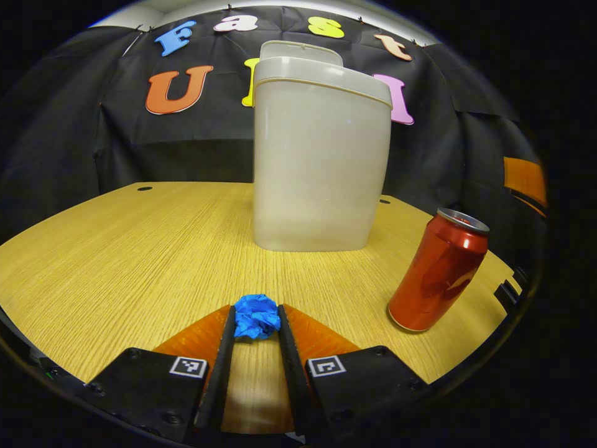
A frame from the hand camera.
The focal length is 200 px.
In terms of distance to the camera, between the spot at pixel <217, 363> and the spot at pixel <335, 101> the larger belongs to the spot at pixel <335, 101>.
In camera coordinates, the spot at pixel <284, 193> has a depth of 9.5 inches.
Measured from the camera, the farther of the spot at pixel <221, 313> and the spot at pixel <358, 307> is the spot at pixel <358, 307>.
